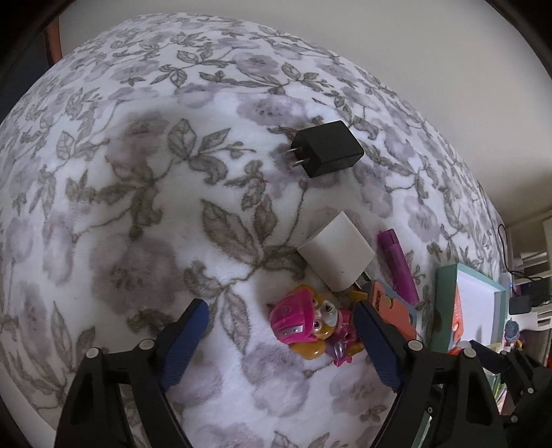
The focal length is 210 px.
estimated depth of the point at (430, 244) (millimetres): 205
the point at (267, 88) distance from lens (millimetres): 194
proximity winner the point at (338, 355) vs the point at (267, 265): point at (338, 355)
